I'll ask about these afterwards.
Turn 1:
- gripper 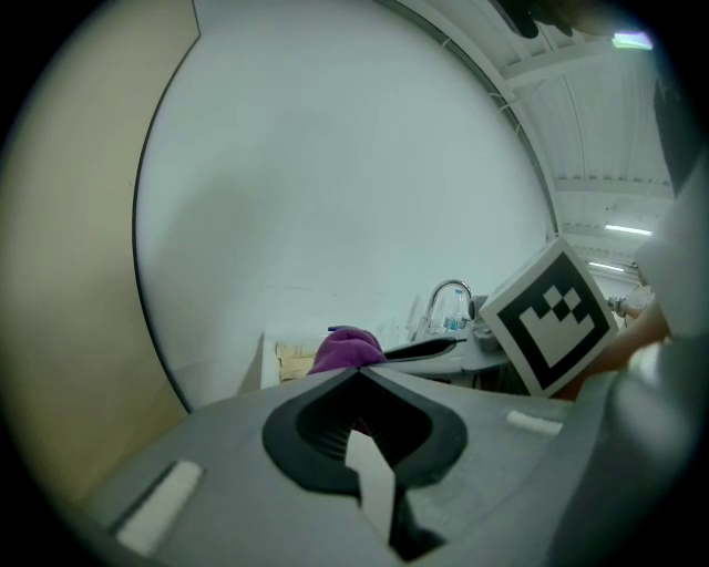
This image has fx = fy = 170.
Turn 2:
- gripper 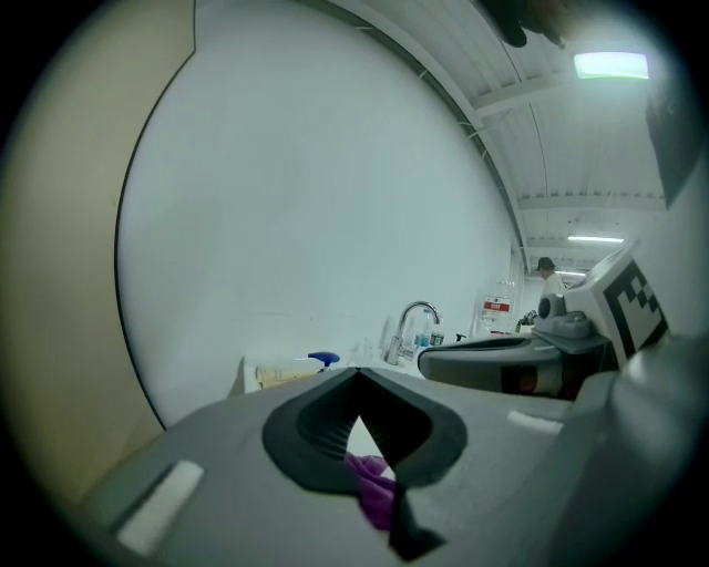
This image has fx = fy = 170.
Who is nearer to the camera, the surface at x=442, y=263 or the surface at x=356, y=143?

surface at x=356, y=143

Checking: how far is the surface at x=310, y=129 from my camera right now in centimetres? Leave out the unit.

41.9

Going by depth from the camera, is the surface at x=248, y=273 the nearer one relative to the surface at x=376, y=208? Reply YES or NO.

YES.

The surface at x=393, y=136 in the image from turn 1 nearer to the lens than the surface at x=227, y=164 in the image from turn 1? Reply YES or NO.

NO.

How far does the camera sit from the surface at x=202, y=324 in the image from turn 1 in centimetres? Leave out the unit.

33.0

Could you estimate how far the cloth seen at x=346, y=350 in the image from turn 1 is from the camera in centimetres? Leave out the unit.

14.8

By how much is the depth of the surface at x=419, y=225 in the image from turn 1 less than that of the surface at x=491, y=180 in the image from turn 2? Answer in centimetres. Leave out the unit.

100.3

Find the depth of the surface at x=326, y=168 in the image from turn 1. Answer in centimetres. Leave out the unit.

39.3

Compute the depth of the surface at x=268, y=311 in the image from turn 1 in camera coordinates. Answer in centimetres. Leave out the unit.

40.1

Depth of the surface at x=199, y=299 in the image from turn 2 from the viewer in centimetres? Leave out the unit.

31.8

